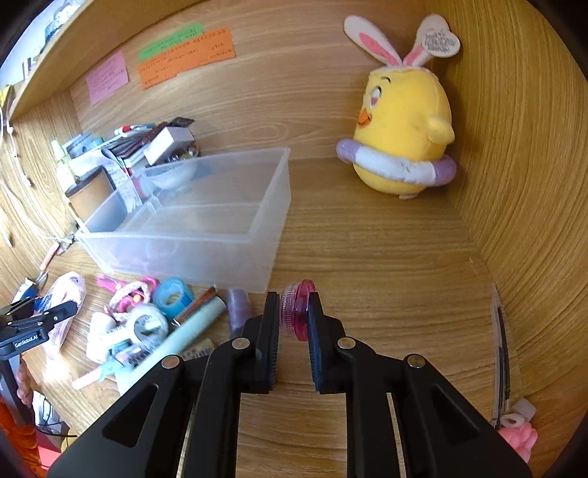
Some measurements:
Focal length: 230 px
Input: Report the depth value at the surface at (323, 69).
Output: The camera is 27.7 cm from the surface at (323, 69).
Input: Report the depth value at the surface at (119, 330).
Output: The camera is 15.7 cm from the surface at (119, 330).
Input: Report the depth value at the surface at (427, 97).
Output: The camera is 16.9 cm from the surface at (427, 97).
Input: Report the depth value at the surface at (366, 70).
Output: The camera is 26.4 cm from the surface at (366, 70).
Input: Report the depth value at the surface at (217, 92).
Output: The camera is 32.0 cm from the surface at (217, 92).
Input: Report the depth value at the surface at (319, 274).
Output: The camera is 21.1 cm from the surface at (319, 274).
